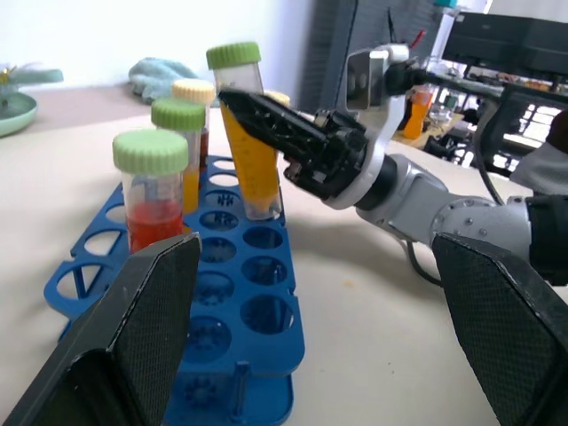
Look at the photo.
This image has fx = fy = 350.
How far is the surface at (447,200) from the yellow tube at (248,142)?
A) 15.6 cm B) 9.1 cm
A)
How far is the surface at (277,287) from the surface at (74,256)?
A) 17.8 cm B) 7.6 cm C) 5.0 cm D) 11.7 cm
D)
How far is the surface at (148,309) from the surface at (226,46)?
A) 18.8 cm B) 33.4 cm
A)
How far is the surface at (280,363) from the surface at (313,221)?
A) 10.8 cm B) 20.6 cm
B)
Looking at this photo, what's the depth of the yellow tube at (248,142)?
A) 23.2 cm B) 50.3 cm
A)
please estimate depth for the surface at (277,287)
A) 9.0 cm B) 19.7 cm
B)
